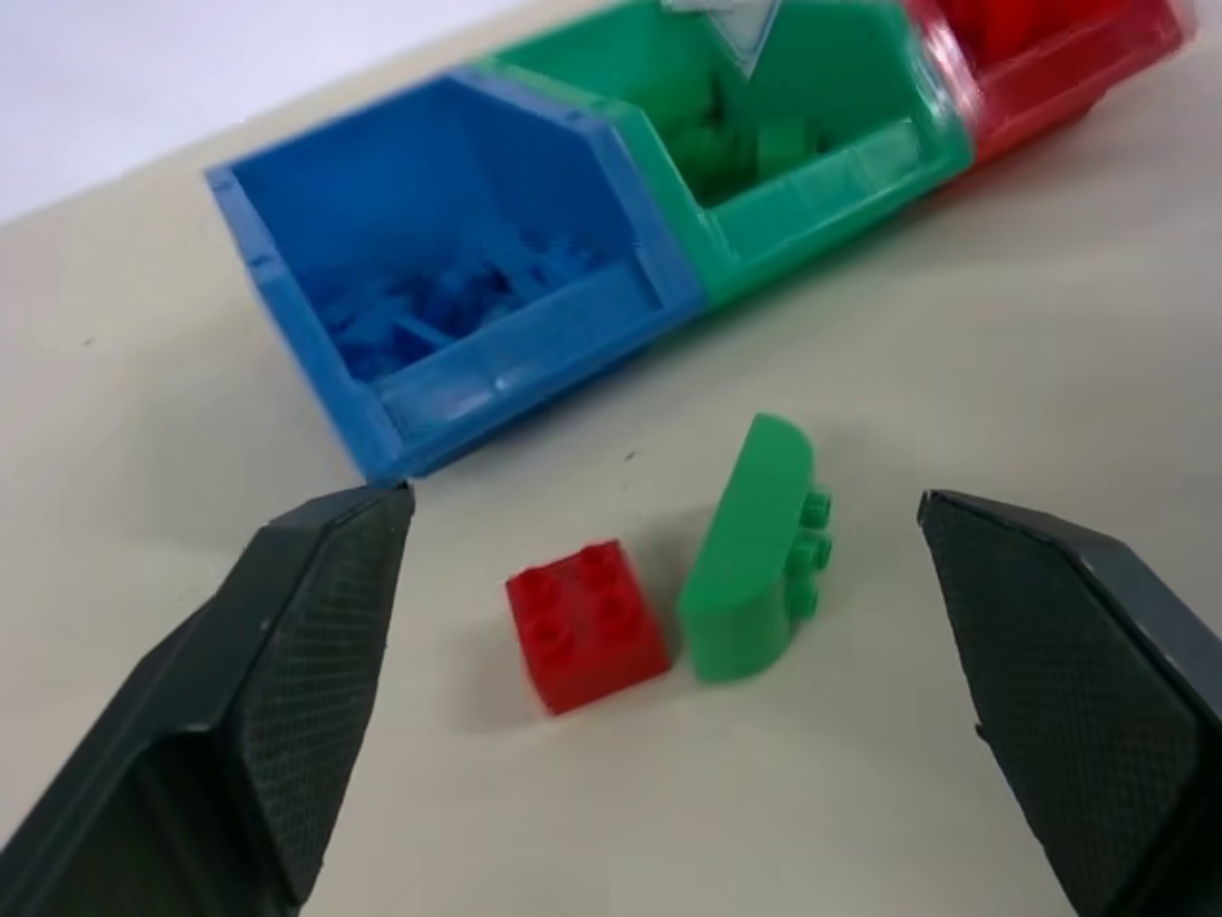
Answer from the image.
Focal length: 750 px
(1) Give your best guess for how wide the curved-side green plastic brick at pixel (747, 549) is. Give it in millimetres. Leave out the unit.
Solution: 29
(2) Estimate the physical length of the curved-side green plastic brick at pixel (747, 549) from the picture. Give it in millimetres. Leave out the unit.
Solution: 65
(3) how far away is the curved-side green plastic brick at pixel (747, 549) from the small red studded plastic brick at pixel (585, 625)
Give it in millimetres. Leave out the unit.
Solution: 43
